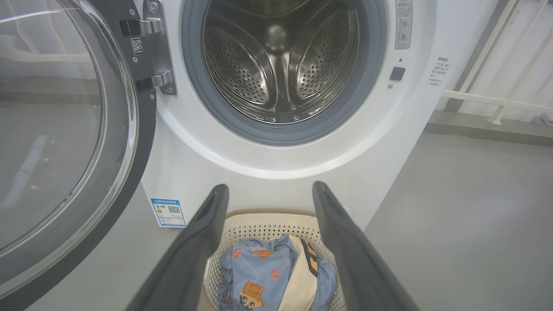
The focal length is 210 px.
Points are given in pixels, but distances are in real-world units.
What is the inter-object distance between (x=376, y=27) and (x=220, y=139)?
33.4 cm

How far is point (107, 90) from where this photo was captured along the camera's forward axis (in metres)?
0.24

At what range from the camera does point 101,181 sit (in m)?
0.25

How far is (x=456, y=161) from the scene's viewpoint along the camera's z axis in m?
1.08

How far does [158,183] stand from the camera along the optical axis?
18.72 inches

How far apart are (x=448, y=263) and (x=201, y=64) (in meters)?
0.81

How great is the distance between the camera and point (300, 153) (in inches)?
18.34

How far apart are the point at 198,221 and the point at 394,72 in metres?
0.42

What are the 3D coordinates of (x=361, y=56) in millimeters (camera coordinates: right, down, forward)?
(144, -190, 359)

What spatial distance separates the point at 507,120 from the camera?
129.2 cm

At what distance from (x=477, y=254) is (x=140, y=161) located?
93.4 cm

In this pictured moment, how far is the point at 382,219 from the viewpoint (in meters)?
0.71

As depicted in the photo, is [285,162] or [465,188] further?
[465,188]

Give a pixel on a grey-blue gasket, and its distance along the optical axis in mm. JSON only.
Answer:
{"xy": [280, 132], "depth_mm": 439}

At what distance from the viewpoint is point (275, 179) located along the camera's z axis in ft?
1.58

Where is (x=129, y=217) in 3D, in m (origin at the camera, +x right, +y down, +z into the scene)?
(-0.430, 0.145, 0.608)

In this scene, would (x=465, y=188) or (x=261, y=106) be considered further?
(x=465, y=188)

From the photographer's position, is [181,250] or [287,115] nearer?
[181,250]
